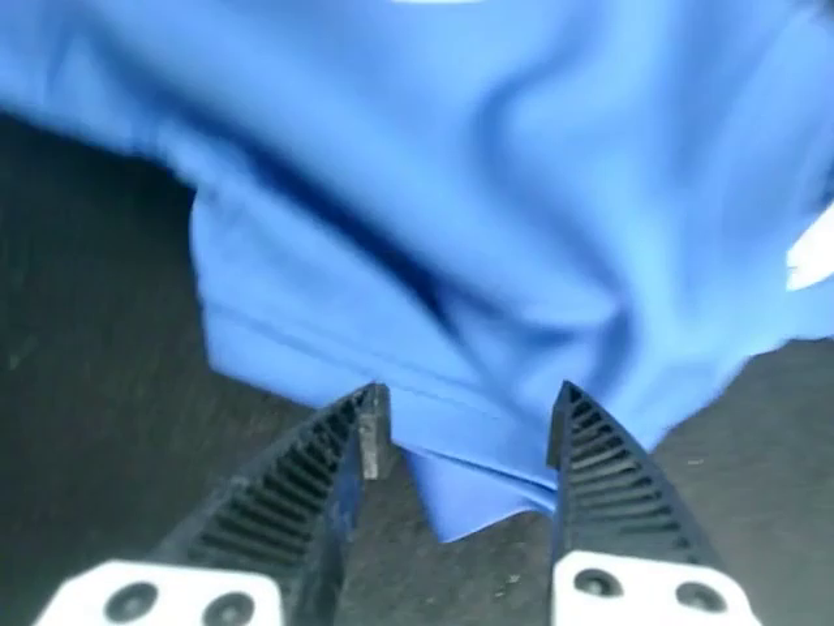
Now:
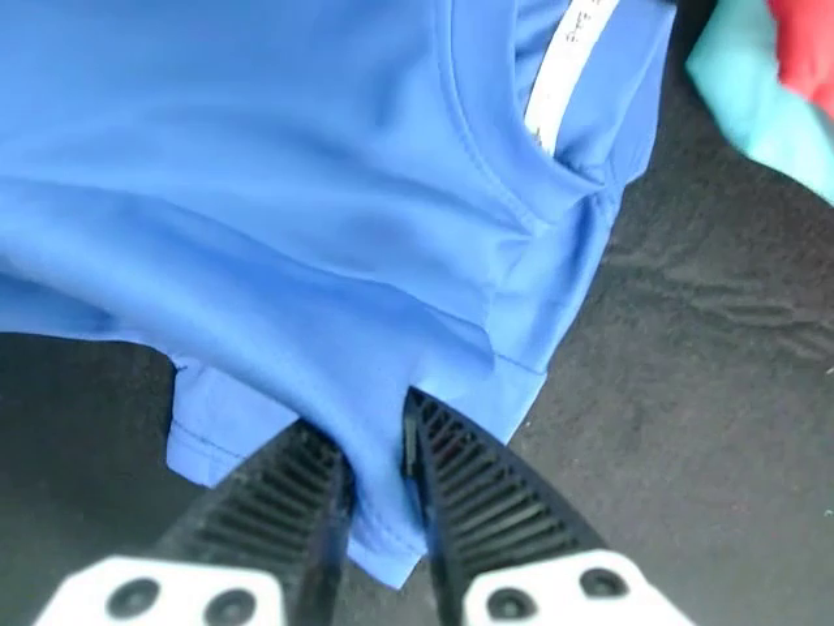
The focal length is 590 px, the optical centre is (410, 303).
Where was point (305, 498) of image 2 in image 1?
on the gripper
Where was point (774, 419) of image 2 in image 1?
out of view
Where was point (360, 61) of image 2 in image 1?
out of view
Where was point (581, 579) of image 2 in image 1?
on the gripper
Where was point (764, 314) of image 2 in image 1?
out of view
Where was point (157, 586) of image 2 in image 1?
on the gripper
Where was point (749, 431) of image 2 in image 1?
out of view
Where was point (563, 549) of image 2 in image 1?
on the gripper
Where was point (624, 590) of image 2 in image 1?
on the gripper
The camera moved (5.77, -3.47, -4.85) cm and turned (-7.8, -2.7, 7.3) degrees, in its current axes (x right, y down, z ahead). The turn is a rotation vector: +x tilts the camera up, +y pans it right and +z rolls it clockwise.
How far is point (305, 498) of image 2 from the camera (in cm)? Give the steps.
Match in image 1: it moves with the camera, so can't triangulate
Estimated depth ≈ 9.6 cm
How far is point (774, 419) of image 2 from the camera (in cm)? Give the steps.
Match in image 1: out of view, so can't triangulate
Estimated depth ≈ 24.0 cm
